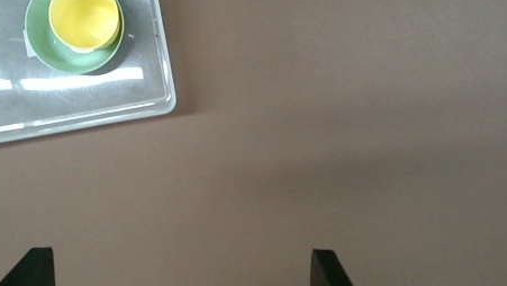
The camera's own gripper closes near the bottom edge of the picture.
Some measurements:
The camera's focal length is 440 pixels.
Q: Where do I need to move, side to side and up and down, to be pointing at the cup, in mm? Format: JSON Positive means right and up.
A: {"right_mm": -143, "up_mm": 143}
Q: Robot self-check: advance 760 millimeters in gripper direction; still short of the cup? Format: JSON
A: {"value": false}
